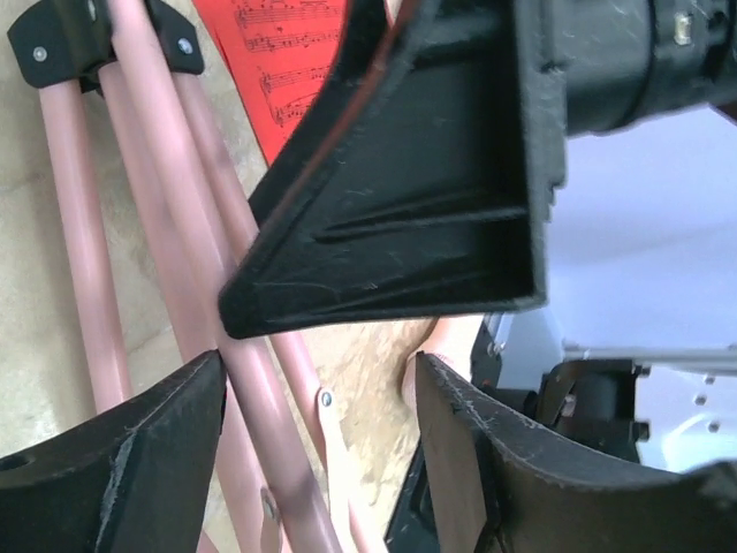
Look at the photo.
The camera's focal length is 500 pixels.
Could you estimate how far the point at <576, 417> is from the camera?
It's 0.354m away.
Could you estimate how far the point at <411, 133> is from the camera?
It's 0.113m away.
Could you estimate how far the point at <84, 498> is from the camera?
It's 0.064m away.
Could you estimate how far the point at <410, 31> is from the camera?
It's 0.098m away.
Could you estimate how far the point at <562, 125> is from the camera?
It's 0.106m away.
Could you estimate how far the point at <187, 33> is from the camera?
It's 0.169m away.
